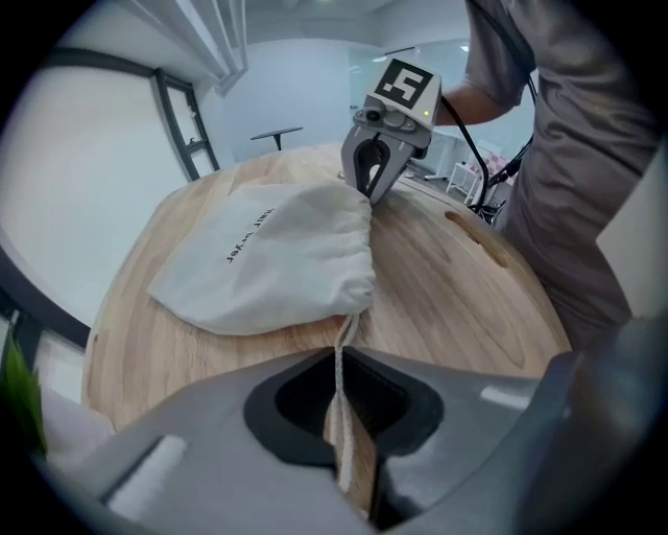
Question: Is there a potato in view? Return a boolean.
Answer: False

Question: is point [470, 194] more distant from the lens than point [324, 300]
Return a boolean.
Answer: True

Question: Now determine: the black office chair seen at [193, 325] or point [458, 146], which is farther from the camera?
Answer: Not in frame

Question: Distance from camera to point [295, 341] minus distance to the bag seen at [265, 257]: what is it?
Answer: -2.8 cm

